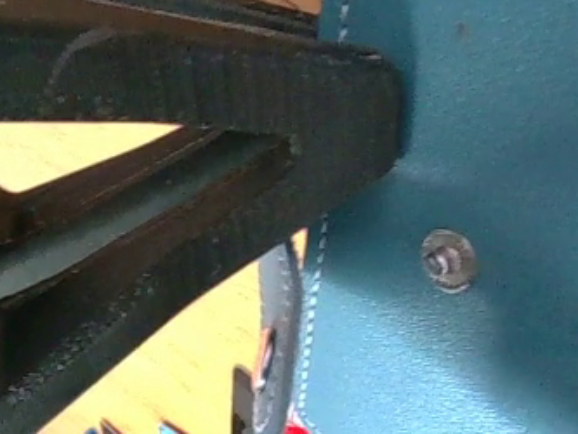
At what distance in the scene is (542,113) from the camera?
76mm

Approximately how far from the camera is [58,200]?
0.110 metres

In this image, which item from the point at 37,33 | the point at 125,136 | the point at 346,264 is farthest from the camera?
the point at 125,136

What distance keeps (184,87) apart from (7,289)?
5.2 centimetres

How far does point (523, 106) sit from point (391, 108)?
0.053 feet

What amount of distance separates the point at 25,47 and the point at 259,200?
3.5 cm

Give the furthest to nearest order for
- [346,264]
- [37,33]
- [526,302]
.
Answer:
[346,264] > [526,302] > [37,33]

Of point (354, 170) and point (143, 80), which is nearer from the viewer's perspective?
point (143, 80)

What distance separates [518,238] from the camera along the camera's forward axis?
0.082 meters

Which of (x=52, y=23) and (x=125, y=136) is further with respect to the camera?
(x=125, y=136)

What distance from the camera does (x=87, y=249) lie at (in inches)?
4.13

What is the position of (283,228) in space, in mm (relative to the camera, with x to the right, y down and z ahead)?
(-1, 2, 90)

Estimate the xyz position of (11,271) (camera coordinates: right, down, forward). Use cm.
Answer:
(-4.4, 0.9, 10.4)

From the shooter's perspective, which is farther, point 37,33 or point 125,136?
point 125,136

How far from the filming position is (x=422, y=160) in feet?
0.292

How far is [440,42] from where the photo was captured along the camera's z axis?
3.24 inches

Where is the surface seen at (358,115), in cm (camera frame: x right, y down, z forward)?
(0.8, -1.2, 8.6)

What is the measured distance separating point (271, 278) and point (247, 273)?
0.046 meters

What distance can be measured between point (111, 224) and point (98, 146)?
3.23 inches

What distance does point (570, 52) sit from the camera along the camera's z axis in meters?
0.072

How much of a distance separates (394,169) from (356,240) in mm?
14

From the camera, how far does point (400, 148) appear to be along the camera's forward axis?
3.59 inches

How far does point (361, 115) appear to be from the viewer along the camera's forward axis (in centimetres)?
8.6
